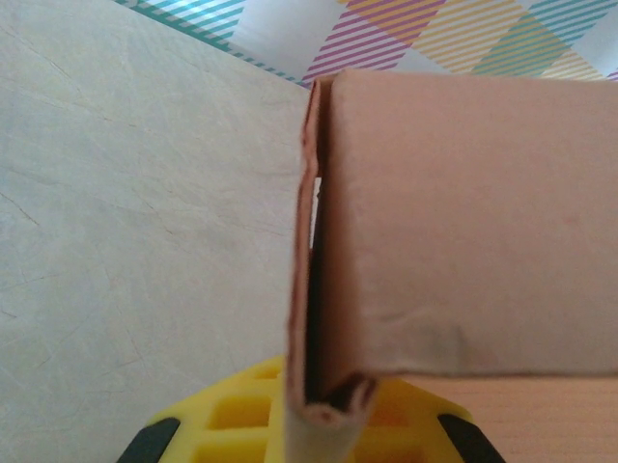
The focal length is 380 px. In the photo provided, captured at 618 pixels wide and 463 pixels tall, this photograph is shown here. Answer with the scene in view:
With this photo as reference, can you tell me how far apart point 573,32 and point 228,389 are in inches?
21.18

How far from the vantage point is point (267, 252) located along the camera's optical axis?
0.241 m

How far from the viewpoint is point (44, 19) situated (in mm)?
257

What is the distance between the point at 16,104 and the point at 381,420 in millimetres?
247

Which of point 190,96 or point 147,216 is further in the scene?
point 190,96

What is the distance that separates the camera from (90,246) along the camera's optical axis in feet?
0.604

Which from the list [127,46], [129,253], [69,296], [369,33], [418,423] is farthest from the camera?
[369,33]

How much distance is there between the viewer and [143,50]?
0.294m

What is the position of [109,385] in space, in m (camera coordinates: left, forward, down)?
(0.080, 0.155, 0.063)

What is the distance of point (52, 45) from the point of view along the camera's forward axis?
0.247m

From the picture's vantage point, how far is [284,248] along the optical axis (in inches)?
9.90

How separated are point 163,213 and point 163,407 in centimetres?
10.5

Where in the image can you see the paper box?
(464, 222)

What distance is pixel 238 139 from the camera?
0.960 feet

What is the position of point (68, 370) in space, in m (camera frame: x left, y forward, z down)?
(0.095, 0.151, 0.056)

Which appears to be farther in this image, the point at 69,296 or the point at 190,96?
the point at 190,96

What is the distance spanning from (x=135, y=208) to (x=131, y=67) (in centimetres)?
13.1

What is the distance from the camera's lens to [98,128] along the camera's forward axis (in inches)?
8.99
